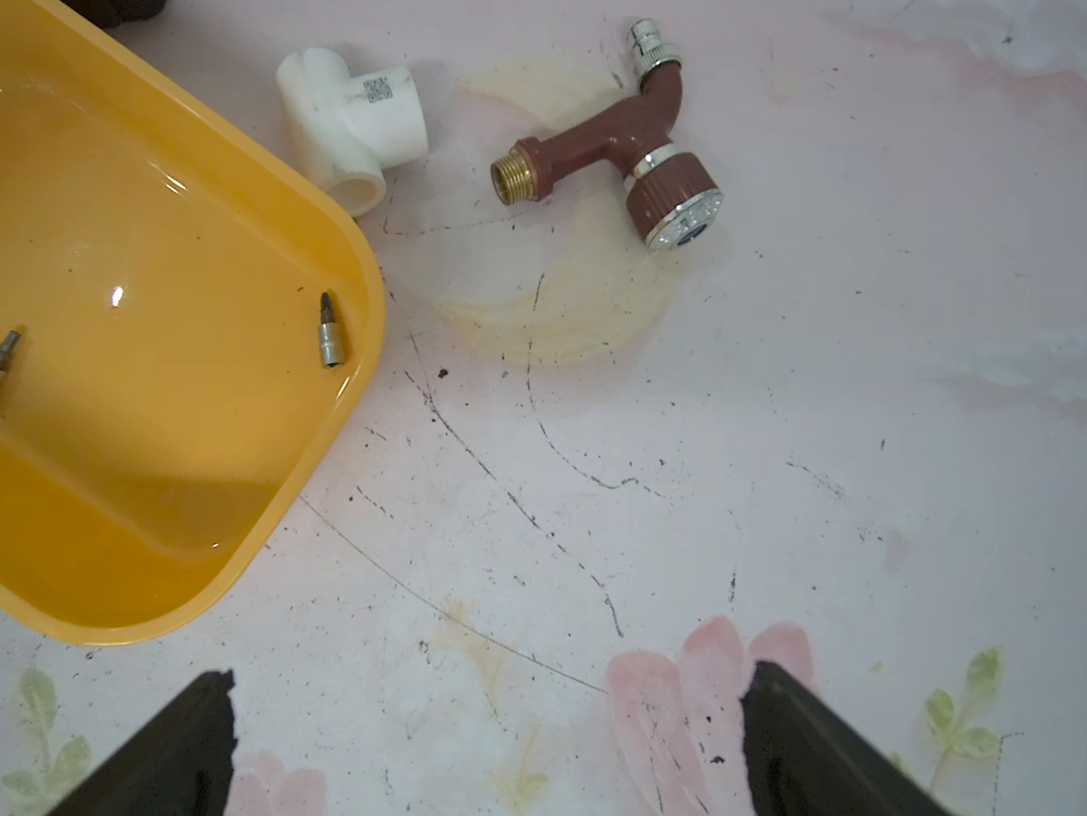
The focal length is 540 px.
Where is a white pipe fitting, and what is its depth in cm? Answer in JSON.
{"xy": [358, 125], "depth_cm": 23.4}
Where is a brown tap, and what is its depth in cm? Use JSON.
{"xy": [676, 196], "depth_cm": 24.1}
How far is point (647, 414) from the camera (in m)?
0.266
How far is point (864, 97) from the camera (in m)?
0.298
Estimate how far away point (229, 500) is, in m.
0.241
